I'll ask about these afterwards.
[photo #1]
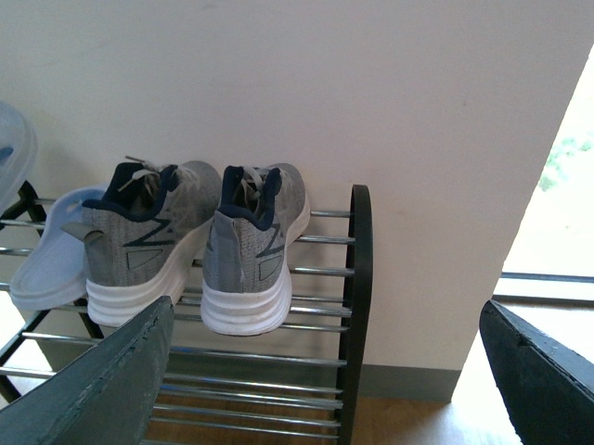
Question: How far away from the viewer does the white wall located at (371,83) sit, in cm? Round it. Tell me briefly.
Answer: Its depth is about 48 cm.

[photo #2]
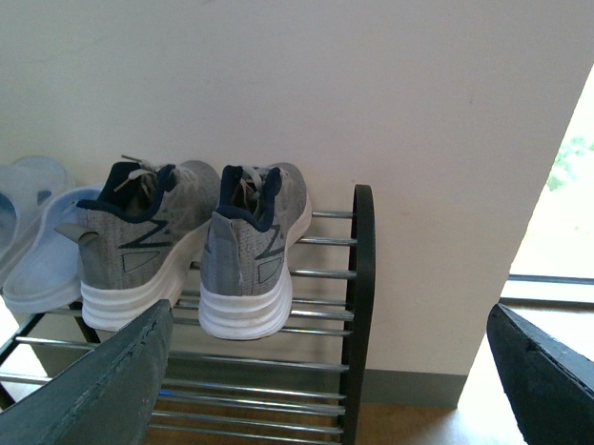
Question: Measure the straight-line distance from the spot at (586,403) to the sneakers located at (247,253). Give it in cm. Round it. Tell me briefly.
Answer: 26 cm or so.

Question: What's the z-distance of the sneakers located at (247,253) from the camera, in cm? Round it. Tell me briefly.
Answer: It's about 31 cm away.

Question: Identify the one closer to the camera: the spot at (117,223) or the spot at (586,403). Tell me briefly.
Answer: The spot at (586,403), by the look of it.

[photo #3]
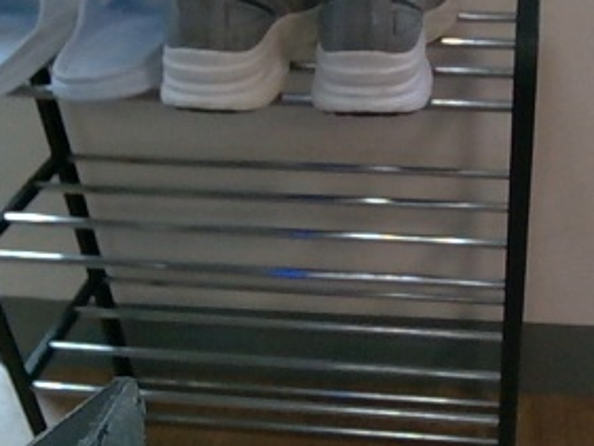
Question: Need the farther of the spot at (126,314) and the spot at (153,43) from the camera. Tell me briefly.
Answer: The spot at (126,314) is farther.

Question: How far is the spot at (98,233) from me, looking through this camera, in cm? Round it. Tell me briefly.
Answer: Somewhere near 95 cm.

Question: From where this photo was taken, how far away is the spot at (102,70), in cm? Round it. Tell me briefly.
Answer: It's 64 cm away.

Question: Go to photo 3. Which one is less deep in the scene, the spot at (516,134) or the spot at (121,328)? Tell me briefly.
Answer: The spot at (516,134), I think.

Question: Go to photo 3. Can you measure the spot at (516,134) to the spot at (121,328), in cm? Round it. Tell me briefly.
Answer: That's roughly 63 cm.

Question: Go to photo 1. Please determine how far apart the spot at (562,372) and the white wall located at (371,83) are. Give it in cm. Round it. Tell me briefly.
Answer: approx 46 cm

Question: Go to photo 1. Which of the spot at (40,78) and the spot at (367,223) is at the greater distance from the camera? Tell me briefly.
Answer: My answer is the spot at (40,78).

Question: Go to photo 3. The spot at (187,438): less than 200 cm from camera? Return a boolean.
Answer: true

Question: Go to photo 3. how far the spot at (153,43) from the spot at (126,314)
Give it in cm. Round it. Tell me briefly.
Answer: 43 cm

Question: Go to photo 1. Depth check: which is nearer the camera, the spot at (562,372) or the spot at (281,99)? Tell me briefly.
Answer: The spot at (562,372) is closest.

